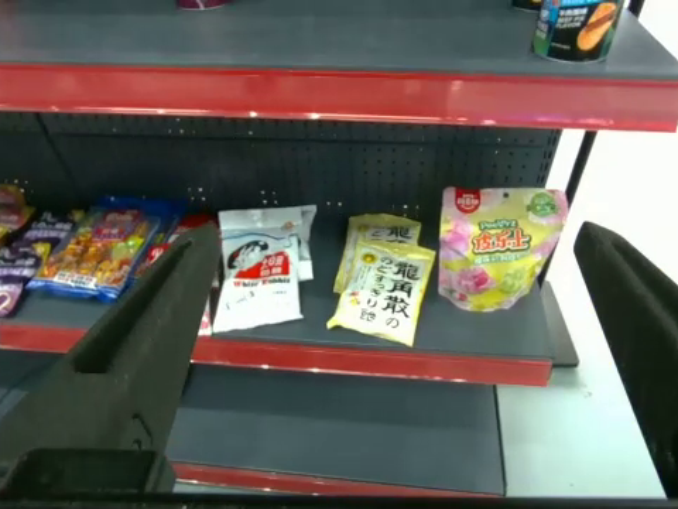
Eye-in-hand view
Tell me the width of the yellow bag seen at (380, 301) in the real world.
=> 12.5 centimetres.
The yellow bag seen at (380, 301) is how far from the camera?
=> 73.5 centimetres.
